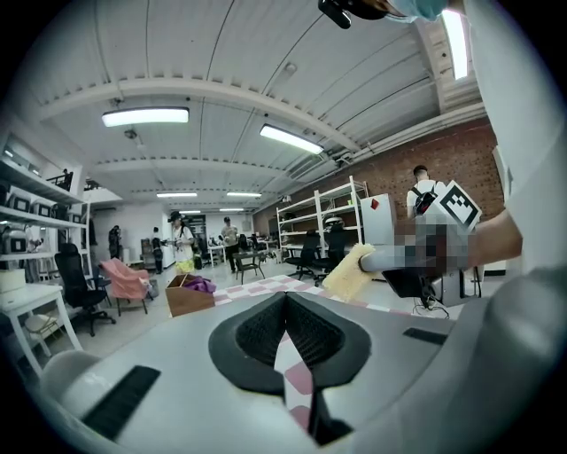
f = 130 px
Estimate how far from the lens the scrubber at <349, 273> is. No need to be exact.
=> 18 cm.
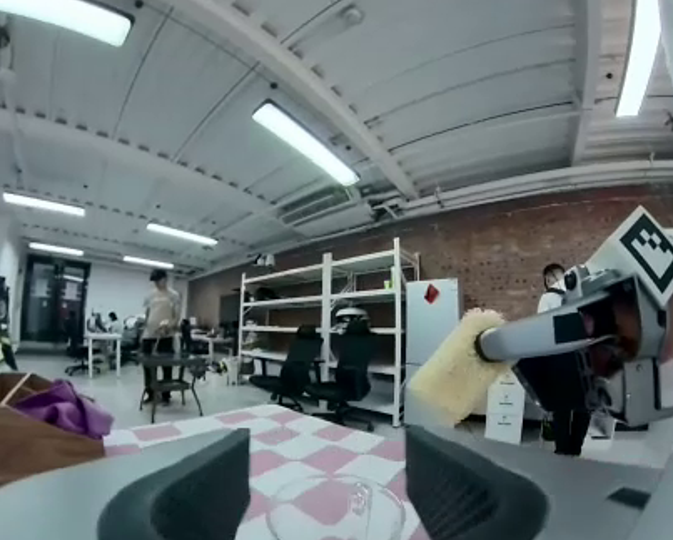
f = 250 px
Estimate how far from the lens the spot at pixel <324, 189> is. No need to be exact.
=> 330 cm.
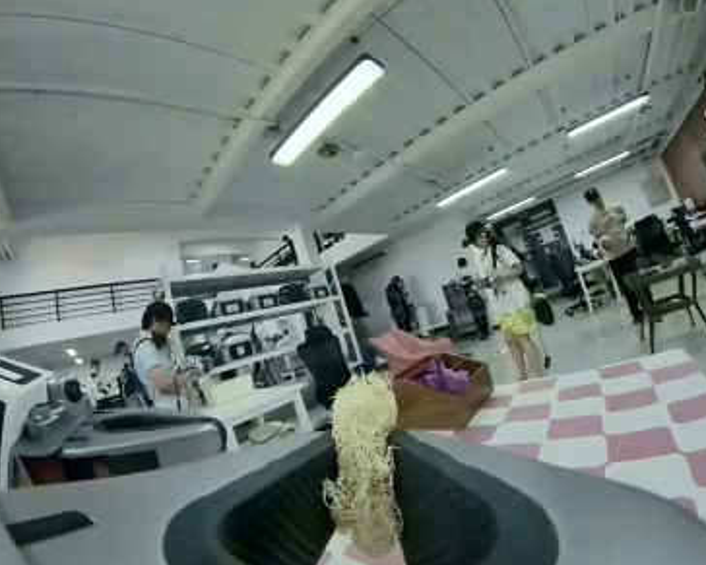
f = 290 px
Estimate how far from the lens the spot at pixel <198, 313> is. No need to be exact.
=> 258 cm.
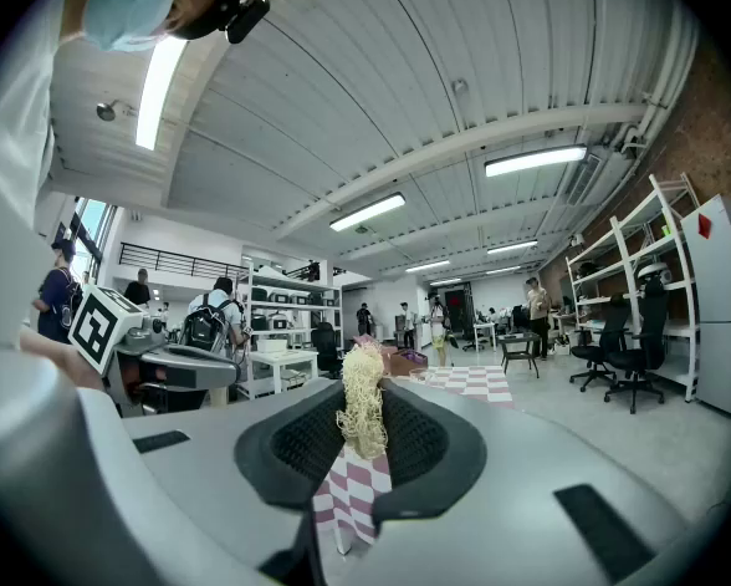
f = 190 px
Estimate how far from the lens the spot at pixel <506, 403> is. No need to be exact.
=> 48 cm.
